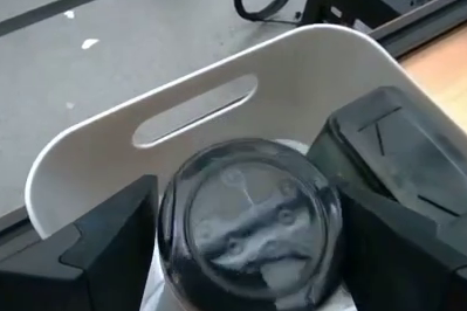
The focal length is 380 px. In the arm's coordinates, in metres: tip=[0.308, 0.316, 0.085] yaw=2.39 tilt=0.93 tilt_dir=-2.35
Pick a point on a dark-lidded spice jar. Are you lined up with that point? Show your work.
Dark-lidded spice jar: at (251, 225)
Spot straight below the gripper: (239, 198)
Offset right in the image ~ -0.001 m
Offset up in the image ~ -0.018 m
Image right, in the arm's axes = (cos(yaw), sin(yaw)) = (cos(2.39), sin(2.39)) = (-0.731, 0.683)
Image up, in the arm's axes = (-sin(yaw), cos(yaw)) = (-0.683, -0.731)
Move = offset right * image right + offset up * image up = -0.001 * (-0.731, 0.683) + (-0.018) * (-0.683, -0.731) = (0.013, 0.012) m
New position = tip + move = (0.308, 0.316) + (0.013, 0.012) = (0.321, 0.328) m
Length of the move = sqrt(0.013**2 + 0.012**2) = 0.018 m
Lined up (within 0.02 m)? 0.018 < 0.02, so yes
